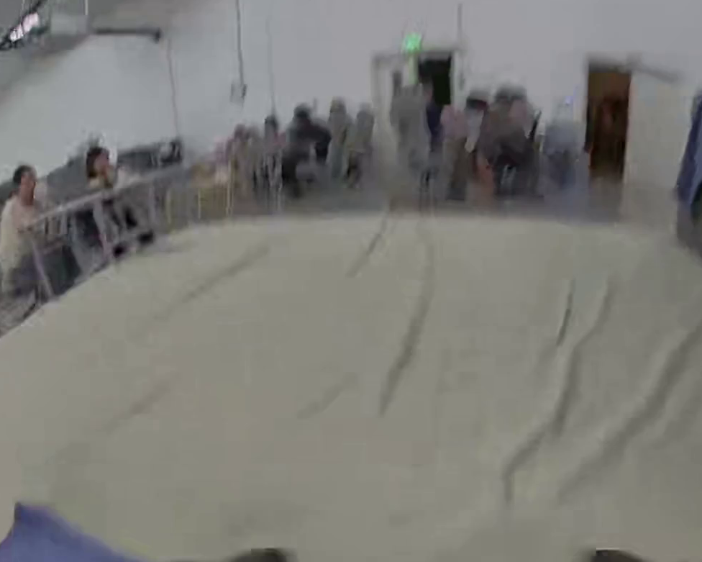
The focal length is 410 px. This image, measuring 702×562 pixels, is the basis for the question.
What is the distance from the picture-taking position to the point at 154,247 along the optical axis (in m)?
1.501

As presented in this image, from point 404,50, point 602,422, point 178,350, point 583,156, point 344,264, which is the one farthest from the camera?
point 404,50

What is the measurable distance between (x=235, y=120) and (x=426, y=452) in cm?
857.2

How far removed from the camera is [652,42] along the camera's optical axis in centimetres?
478.0

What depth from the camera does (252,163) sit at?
5.505 metres

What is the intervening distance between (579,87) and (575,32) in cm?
95.8

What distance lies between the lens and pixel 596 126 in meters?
5.692

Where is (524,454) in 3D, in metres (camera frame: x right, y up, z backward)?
(0.171, -0.170, -0.353)

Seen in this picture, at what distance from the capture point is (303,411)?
0.472m

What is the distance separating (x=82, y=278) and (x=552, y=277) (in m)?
3.035

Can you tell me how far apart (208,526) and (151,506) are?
0.080m

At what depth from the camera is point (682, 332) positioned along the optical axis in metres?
0.519

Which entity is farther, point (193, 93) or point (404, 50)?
point (193, 93)

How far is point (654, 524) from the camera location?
0.237m

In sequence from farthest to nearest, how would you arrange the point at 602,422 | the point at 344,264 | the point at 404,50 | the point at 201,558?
the point at 404,50, the point at 344,264, the point at 602,422, the point at 201,558

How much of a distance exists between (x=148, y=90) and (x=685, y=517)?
1048.3 cm

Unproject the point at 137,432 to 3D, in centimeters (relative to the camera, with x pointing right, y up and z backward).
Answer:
(-29.2, -18.0, -47.7)

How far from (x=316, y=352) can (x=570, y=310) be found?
43.1 centimetres

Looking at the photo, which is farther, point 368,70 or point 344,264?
point 368,70

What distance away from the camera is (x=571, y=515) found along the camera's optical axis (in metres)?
0.273

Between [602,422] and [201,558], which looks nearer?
[201,558]

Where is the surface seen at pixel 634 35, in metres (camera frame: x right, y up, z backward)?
(4.163, 4.325, -4.871)

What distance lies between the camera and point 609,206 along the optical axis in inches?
158.00
